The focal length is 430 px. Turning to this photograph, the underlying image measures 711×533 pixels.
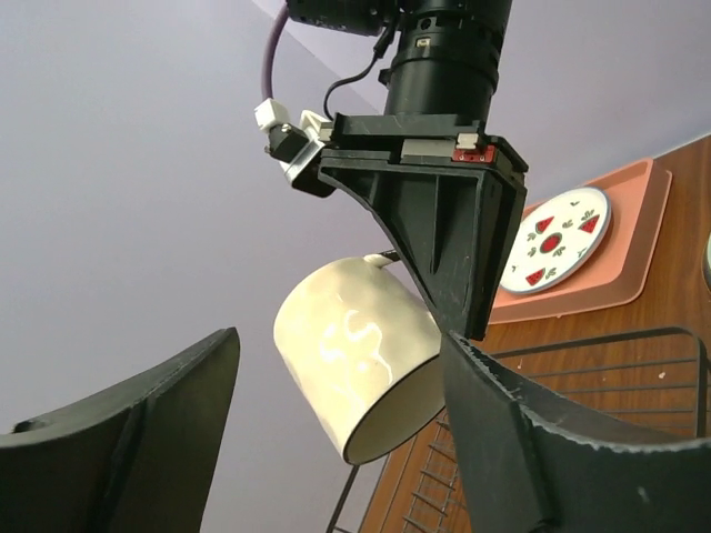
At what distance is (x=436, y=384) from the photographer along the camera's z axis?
0.810 feet

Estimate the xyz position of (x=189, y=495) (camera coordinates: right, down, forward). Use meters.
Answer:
(-0.043, 0.056, 0.107)

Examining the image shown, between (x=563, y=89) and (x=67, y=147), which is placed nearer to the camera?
(x=67, y=147)

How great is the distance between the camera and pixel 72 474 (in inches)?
2.50

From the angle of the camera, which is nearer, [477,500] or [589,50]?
[477,500]

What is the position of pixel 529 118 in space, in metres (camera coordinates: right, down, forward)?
(0.291, -0.265, 0.752)

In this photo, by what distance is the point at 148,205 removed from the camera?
0.62 m

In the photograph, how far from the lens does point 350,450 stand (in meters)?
0.21

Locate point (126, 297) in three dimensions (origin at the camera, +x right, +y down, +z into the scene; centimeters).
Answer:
(-31.9, 3.6, 58.1)

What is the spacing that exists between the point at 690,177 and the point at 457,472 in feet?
1.65

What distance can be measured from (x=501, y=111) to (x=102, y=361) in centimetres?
74.0

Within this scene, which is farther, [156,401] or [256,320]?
[256,320]

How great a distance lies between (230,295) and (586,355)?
49.4 cm

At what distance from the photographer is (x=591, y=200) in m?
0.65

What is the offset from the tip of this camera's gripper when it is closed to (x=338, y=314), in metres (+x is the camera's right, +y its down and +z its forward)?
(-0.004, -0.002, 0.068)

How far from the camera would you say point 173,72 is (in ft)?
2.24

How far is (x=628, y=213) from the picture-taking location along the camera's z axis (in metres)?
0.60

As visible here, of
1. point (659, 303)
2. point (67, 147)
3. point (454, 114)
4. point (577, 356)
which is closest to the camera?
point (454, 114)

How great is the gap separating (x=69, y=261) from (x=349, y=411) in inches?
20.63

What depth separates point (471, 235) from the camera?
0.661 ft

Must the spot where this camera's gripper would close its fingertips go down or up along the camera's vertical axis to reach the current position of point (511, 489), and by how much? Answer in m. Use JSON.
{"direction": "down", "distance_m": 0.017}

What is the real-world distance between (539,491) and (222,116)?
29.53 inches

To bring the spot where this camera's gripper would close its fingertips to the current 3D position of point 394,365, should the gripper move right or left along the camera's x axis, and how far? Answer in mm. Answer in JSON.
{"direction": "right", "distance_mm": 23}

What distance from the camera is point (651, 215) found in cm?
55.9

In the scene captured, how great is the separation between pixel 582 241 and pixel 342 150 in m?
0.51

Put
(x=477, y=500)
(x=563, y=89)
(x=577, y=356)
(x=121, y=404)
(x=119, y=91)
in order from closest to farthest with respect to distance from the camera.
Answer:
(x=121, y=404) < (x=477, y=500) < (x=577, y=356) < (x=119, y=91) < (x=563, y=89)

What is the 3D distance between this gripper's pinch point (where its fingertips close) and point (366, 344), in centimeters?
5.7
